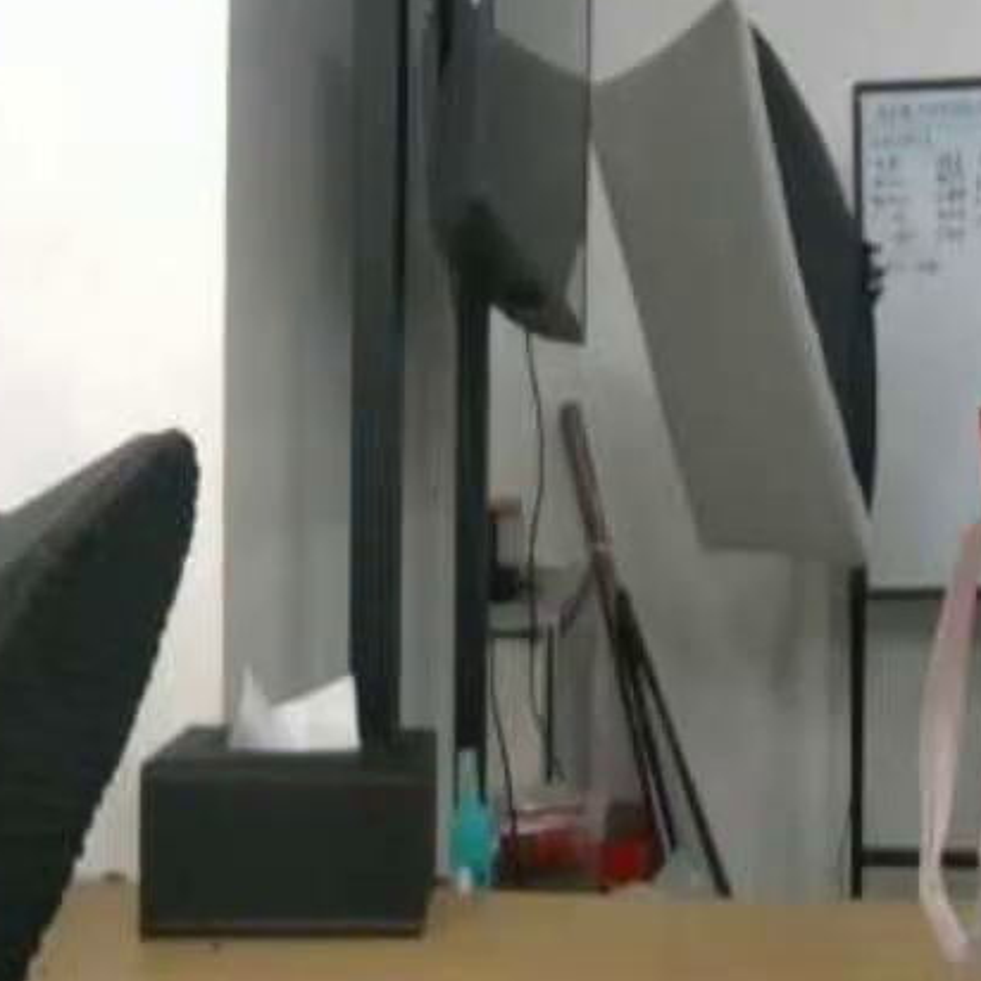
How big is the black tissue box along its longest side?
205 mm
